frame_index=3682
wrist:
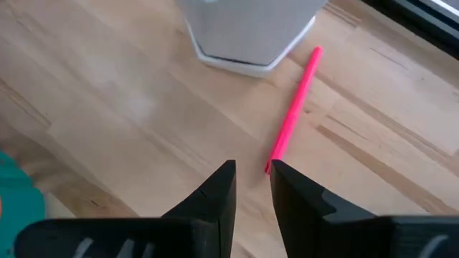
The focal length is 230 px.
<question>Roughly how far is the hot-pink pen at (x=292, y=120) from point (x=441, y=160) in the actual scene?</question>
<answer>about 5.8 inches</answer>
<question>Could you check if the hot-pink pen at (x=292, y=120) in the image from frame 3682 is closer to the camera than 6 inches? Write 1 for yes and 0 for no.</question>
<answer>0</answer>
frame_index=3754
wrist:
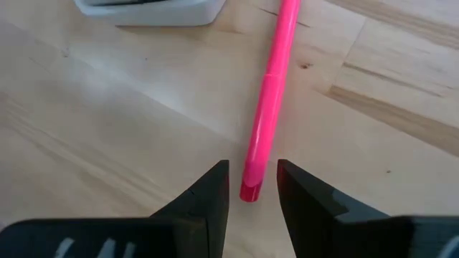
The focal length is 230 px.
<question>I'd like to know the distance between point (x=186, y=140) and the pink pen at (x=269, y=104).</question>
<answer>about 2.1 inches</answer>
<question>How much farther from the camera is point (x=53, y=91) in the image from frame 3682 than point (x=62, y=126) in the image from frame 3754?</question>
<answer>4.0 inches</answer>
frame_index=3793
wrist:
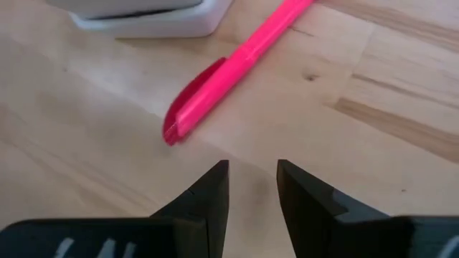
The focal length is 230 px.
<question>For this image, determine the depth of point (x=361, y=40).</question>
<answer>about 4.4 inches</answer>
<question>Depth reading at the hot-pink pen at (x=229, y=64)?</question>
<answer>about 4.6 inches</answer>
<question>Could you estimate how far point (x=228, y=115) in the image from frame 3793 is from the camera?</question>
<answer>about 5.0 inches</answer>
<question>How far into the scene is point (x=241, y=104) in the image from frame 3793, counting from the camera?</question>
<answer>about 5.0 inches</answer>
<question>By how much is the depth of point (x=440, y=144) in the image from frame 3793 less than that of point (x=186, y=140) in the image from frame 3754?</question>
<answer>1.3 inches</answer>
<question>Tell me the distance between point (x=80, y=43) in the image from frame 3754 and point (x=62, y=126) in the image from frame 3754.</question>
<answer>about 2.3 inches</answer>
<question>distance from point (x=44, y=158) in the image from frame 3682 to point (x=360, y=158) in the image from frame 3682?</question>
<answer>about 13.1 inches</answer>
